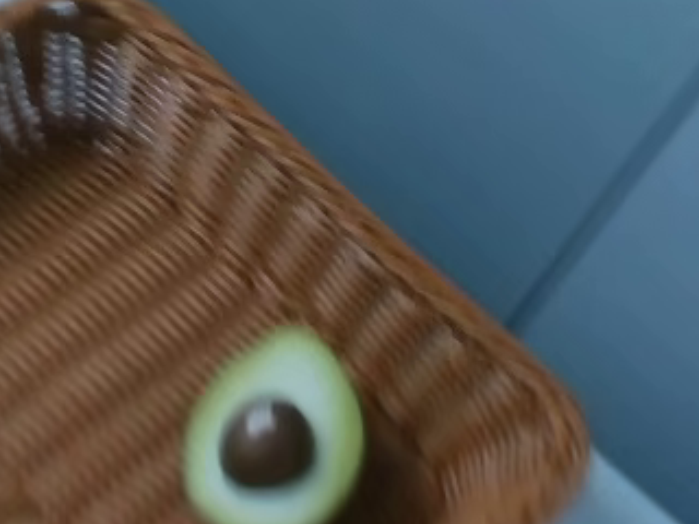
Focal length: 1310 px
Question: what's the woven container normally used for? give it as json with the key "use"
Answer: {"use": "holding or carrying things like food"}

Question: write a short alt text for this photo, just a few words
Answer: halved avocado in a brown wicker basket

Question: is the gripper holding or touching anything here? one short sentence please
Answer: no gripper fingers are in view, and nothing can be seen being held.

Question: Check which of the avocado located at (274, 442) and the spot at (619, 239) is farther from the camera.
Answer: the spot at (619, 239)

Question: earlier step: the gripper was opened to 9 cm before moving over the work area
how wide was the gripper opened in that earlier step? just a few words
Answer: 9 cm

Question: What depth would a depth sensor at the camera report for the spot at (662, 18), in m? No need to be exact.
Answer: 0.55 meters

